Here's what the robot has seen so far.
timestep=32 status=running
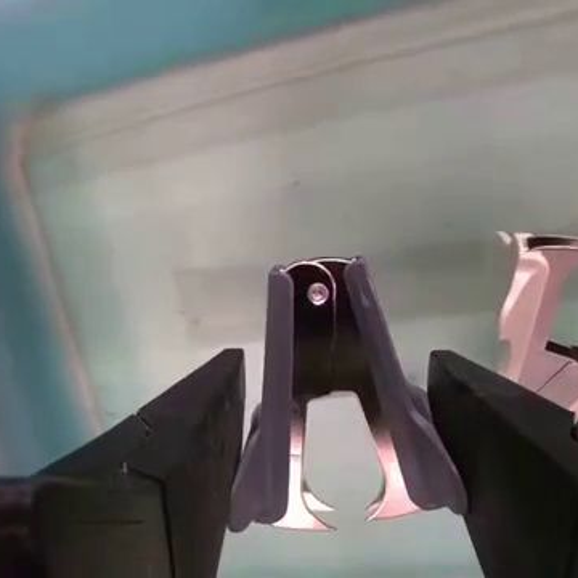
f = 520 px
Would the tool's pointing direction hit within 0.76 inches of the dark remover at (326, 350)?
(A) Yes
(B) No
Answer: A
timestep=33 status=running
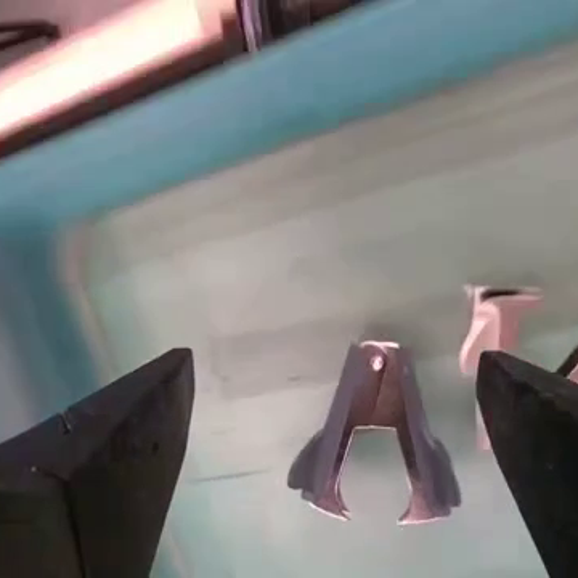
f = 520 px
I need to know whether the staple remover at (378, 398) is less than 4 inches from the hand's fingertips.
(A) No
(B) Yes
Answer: B
